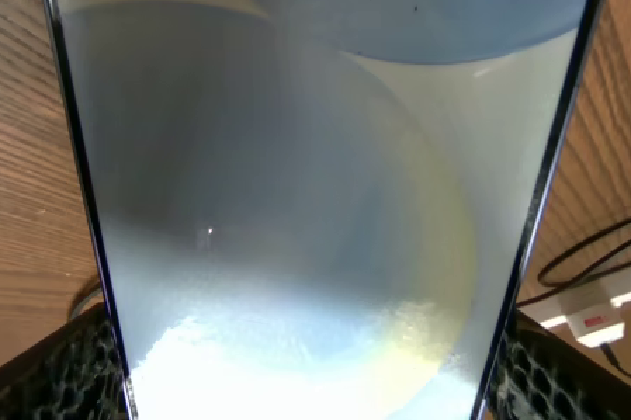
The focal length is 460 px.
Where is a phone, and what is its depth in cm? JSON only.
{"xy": [321, 61], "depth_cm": 6.6}
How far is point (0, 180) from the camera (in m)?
0.15
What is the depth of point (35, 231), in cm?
17.6
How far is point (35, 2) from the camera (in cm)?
10.2
